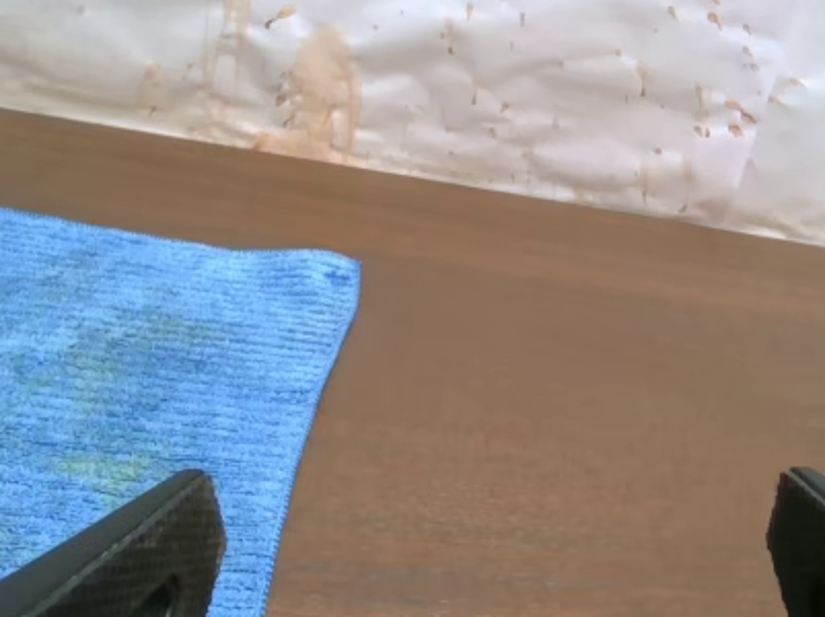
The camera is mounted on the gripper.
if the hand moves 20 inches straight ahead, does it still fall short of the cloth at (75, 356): nope
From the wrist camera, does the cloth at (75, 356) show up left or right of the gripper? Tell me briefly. Left, as far as I can tell.
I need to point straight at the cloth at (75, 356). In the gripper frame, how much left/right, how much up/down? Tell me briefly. Move 8.3 inches to the left and 4.5 inches down.
